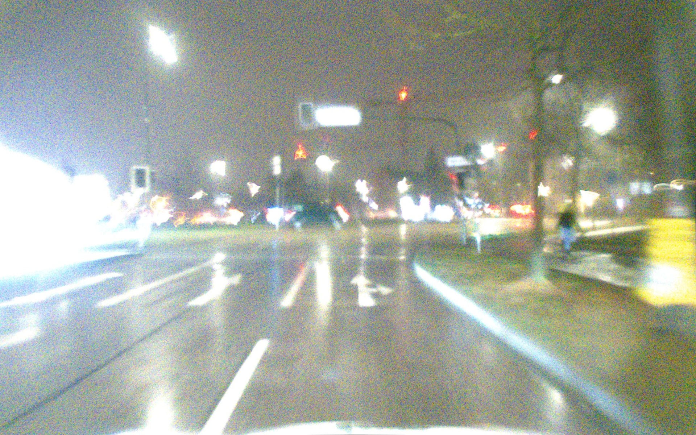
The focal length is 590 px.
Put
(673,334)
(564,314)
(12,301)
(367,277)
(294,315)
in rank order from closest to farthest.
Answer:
1. (673,334)
2. (564,314)
3. (294,315)
4. (12,301)
5. (367,277)

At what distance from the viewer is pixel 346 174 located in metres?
26.3

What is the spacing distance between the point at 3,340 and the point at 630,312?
320 inches

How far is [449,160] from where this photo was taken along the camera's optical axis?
26.3m

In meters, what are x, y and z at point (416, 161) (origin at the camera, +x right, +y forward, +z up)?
(2.83, 26.20, 2.26)

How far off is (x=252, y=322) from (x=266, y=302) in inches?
68.6

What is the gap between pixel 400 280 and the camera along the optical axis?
45.0ft

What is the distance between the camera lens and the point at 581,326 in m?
7.07

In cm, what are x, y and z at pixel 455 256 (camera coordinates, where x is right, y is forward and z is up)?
(316, 1811, -125)

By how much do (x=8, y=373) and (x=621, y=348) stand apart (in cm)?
616

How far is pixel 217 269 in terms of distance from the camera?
15920 mm

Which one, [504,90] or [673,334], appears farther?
[504,90]

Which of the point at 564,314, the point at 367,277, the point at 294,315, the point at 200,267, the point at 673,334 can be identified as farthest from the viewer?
the point at 200,267

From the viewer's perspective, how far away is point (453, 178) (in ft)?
86.1

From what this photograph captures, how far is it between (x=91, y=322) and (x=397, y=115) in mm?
19691

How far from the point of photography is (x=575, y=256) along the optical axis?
17783 mm

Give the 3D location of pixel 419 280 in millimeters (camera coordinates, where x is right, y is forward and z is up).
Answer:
(1562, 13785, -1489)

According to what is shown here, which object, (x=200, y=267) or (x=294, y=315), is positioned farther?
(x=200, y=267)

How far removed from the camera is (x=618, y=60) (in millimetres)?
10174

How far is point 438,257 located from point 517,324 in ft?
31.9

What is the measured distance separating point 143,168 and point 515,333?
19.2 metres

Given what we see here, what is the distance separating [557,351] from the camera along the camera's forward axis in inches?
239

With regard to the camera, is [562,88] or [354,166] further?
[354,166]
